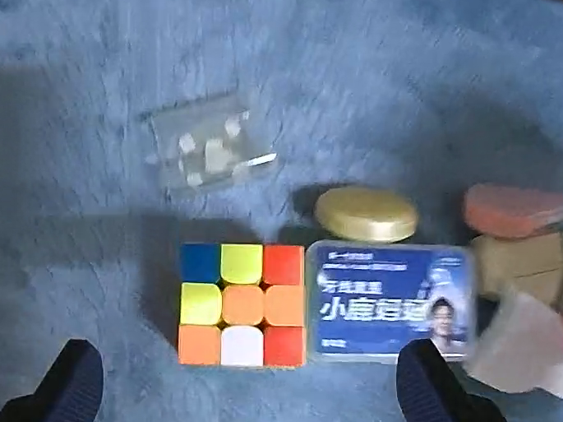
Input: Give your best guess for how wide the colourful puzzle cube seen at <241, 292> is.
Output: 5.1 cm
